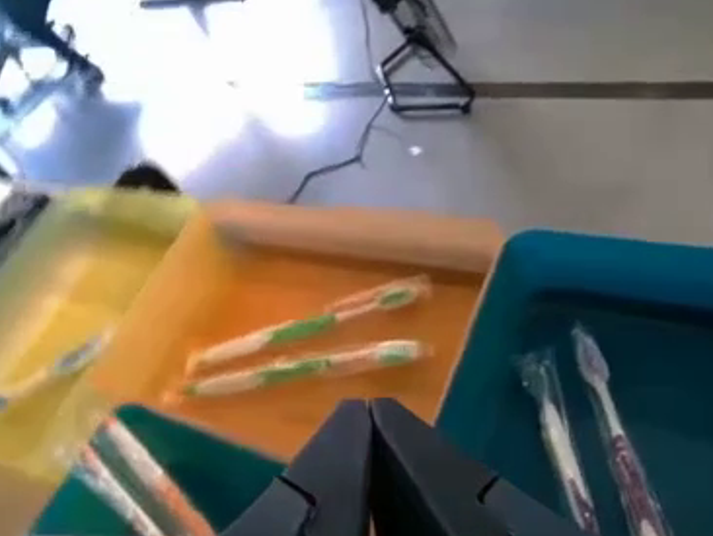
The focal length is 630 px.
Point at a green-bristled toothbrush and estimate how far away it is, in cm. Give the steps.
Position in the image: (392, 295)
Opposite edges: (187, 364), (429, 283)
Size in the image = sqrt((429 - 187)^2 + (364 - 283)^2) = 255 px
Real size: about 19.9 cm
Depth = focal length * real size / size in the image = 630 * 19.9 / 255 = 49.2 cm
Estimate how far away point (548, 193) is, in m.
1.617
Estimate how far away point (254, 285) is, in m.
0.537
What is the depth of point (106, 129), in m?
2.714
